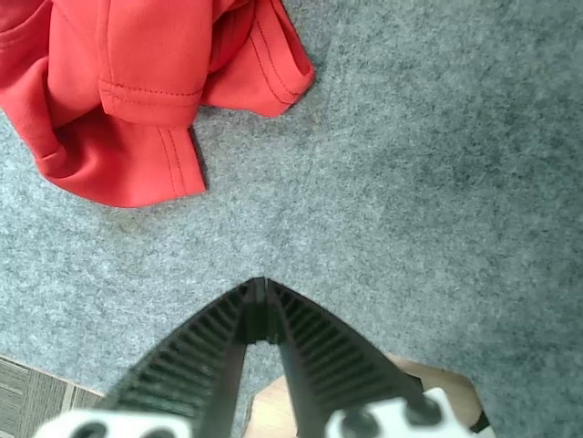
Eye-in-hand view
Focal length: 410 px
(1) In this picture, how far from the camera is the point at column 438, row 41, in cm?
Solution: The point at column 438, row 41 lies at roughly 21.1 centimetres from the camera.
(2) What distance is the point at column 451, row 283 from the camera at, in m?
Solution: The estimated depth of the point at column 451, row 283 from the camera is 0.223 metres.
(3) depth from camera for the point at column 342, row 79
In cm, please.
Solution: The point at column 342, row 79 has a depth from the camera of 22.1 centimetres.
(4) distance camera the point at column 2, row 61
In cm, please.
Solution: The range from the camera to the point at column 2, row 61 is 19.2 centimetres.
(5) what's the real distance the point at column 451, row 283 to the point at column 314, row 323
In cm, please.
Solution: The distance of the point at column 451, row 283 from the point at column 314, row 323 is about 14.0 centimetres.
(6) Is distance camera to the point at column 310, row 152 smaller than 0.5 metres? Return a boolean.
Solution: true
